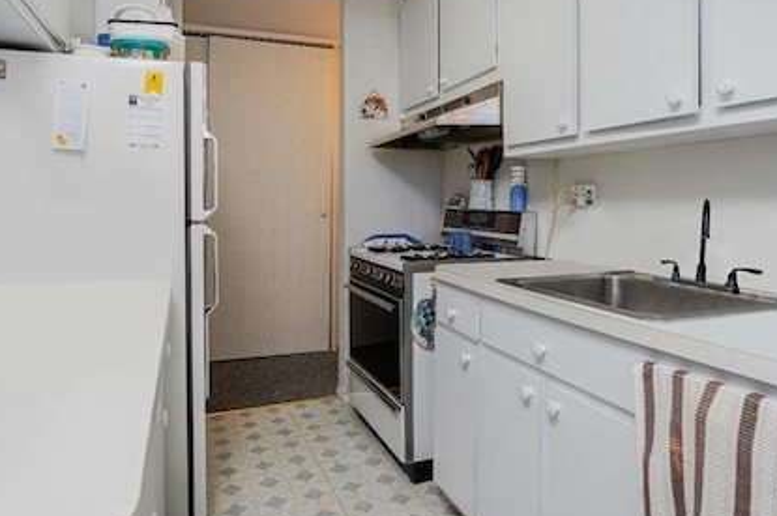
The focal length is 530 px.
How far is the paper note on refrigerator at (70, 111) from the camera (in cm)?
160.4
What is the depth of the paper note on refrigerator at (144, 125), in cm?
168.5
